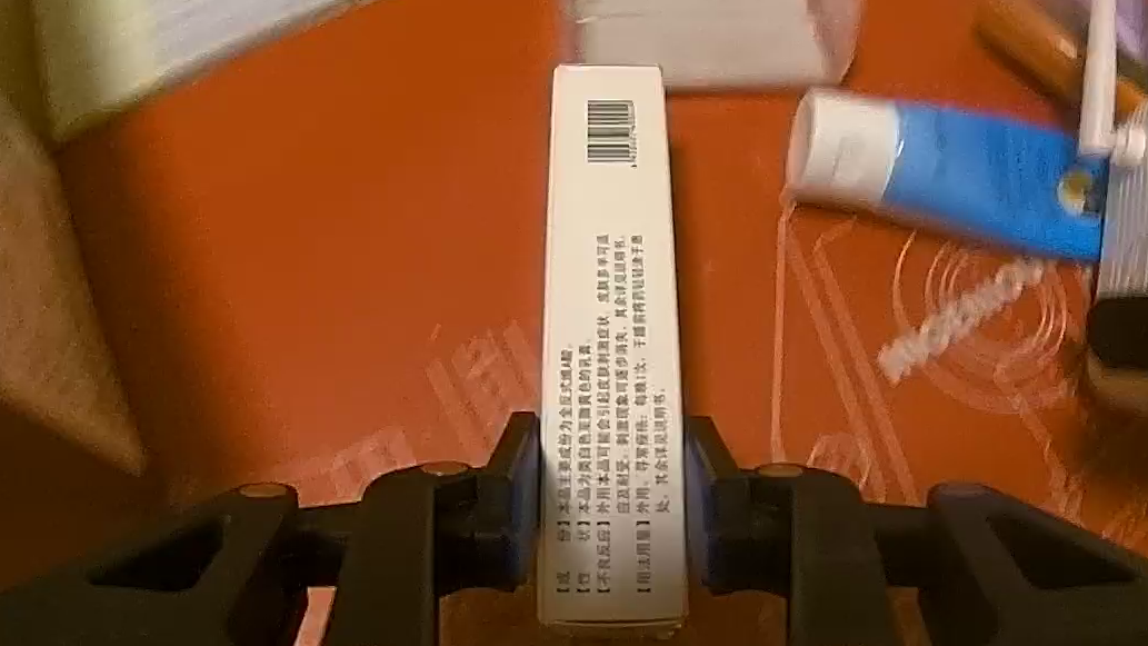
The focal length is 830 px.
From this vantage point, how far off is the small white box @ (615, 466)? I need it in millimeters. The depth is 140 millimeters.
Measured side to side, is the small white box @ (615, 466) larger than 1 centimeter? Yes
